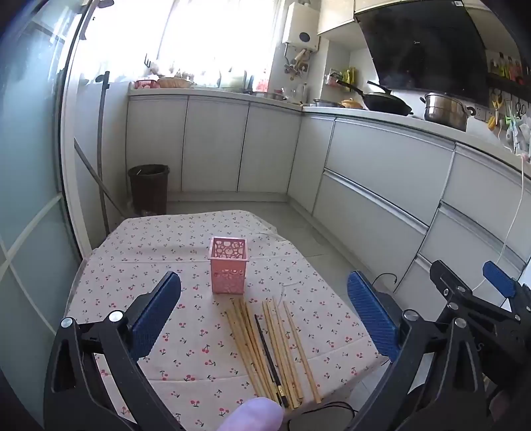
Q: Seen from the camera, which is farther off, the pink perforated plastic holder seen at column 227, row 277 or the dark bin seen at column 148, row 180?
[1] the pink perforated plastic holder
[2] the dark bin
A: 2
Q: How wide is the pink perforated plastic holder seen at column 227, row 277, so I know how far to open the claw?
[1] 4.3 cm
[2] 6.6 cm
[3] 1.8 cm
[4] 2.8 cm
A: 2
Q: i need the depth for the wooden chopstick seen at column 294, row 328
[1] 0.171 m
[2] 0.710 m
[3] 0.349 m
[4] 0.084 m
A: 3
